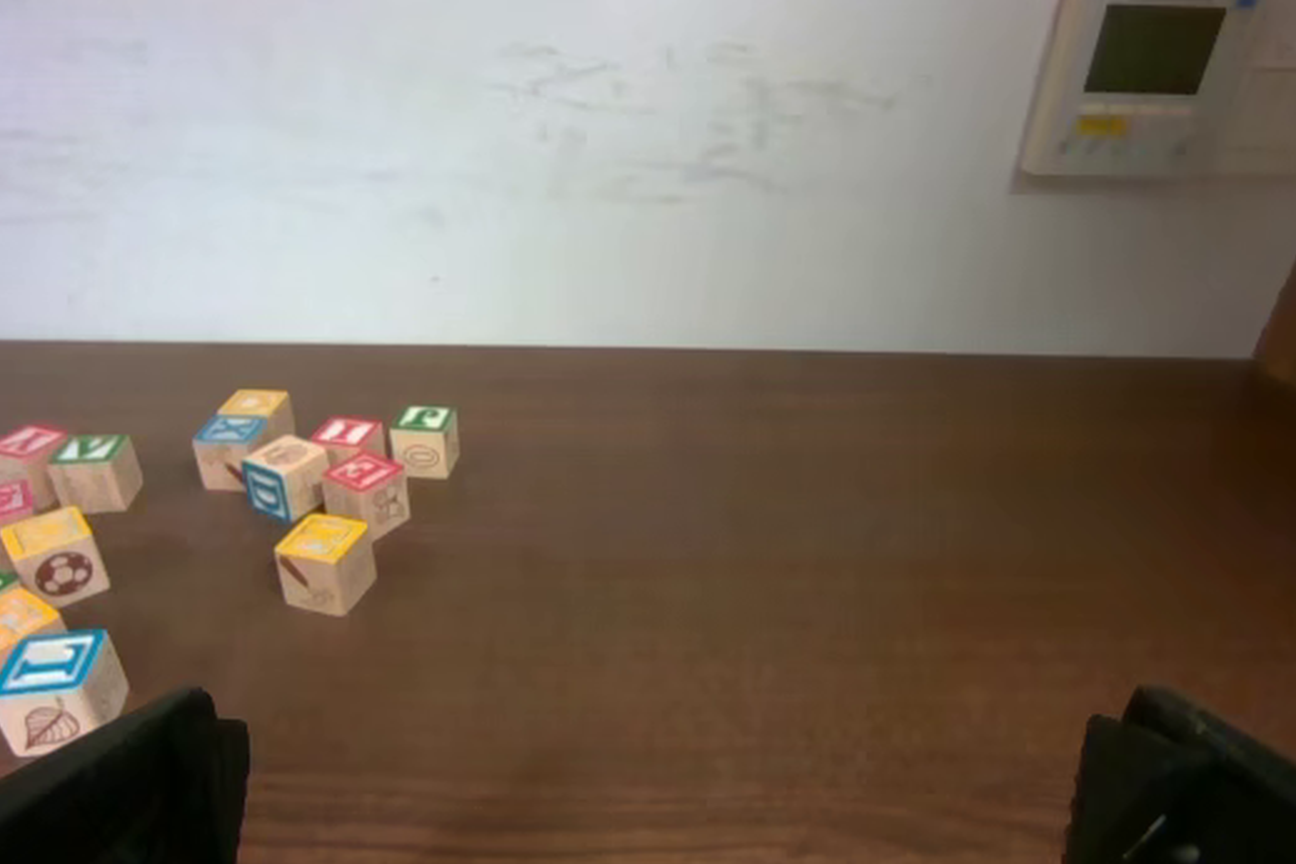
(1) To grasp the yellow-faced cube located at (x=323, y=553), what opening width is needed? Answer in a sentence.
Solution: The width of the yellow-faced cube located at (x=323, y=553) is 1.5 in.
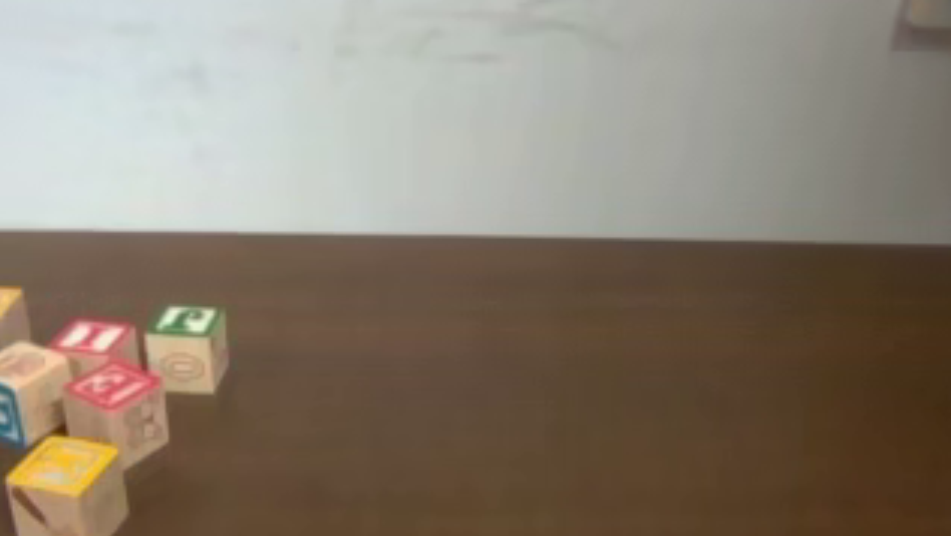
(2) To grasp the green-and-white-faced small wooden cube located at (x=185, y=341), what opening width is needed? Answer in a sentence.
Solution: The width of the green-and-white-faced small wooden cube located at (x=185, y=341) is 1.4 in.
